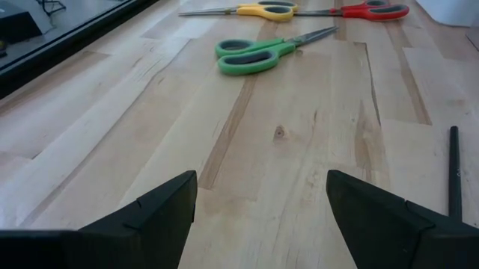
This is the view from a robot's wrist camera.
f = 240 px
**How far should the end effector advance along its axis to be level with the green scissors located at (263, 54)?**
About 0.20 m, forward only.

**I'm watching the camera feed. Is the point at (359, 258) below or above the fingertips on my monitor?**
The point at (359, 258) appears below the fingertips in the image.

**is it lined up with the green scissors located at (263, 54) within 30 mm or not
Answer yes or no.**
No

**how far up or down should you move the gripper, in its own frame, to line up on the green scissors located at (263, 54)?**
The gripper should go 0.05 m up.

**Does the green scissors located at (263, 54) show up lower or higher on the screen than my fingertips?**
The green scissors located at (263, 54) is higher in the photo.

